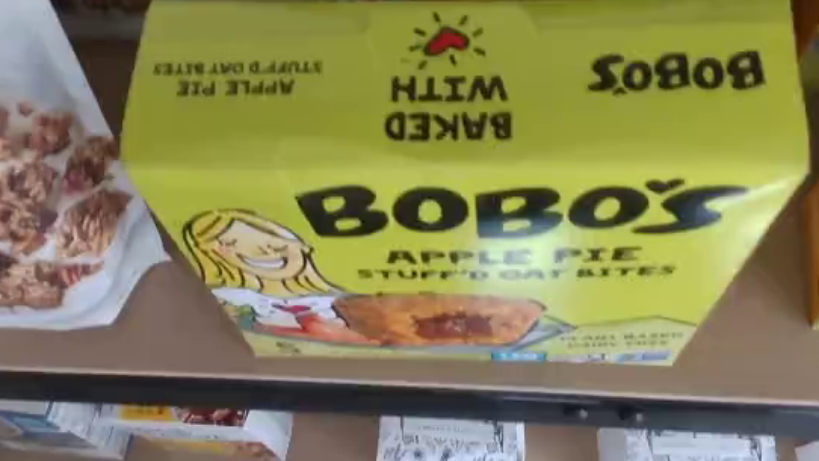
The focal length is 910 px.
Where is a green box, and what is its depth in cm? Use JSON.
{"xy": [464, 179], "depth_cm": 20.8}
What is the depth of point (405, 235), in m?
0.23
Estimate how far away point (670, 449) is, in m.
0.77
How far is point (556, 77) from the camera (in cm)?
20.8
